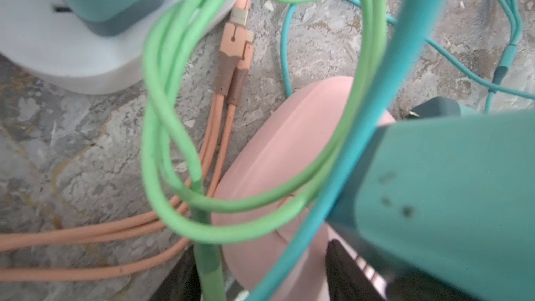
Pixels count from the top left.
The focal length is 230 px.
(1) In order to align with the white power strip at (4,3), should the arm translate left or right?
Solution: Left, no doubt.
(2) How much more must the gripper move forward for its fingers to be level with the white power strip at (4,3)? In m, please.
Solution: Around 0.011 meters forward.
